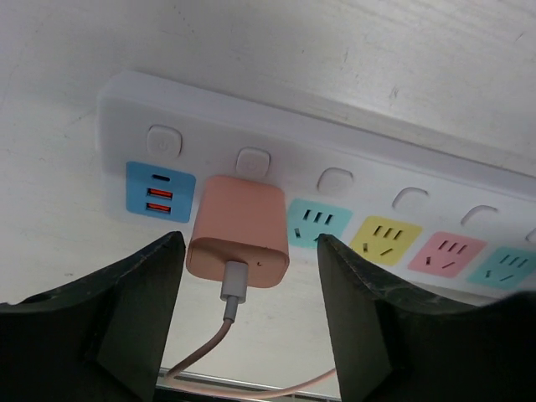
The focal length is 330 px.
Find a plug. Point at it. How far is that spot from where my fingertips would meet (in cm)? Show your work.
Where the fingertips would meet: pixel (249, 241), depth ≈ 14.9 cm
Plug: pixel (240, 221), depth ≈ 13.8 cm
Forward = object depth − fingertip depth = 13.8 − 14.9 = -1.1 cm
Right of the fingertips ≈ -0.3 cm
Down from the fingertips ≈ -0.9 cm
Distance = √(forward² + right² + down²) = √((-1.1)² + (-0.3)² + (-0.9)²) = 1.5 cm
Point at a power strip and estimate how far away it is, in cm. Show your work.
Position in the image: (445, 221)
Edges: (301, 260), (333, 124)
Span in the image = √((333 − 301)² + (260 − 124)²) = 140 px
Physical span ≈ 8.1 cm
Distance from the camera = focal length × physical span ÷ span in the image = 330 × 8.1 ÷ 140 = 19.1 cm
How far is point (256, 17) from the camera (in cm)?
14.4
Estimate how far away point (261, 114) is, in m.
0.157
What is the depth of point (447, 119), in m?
0.170
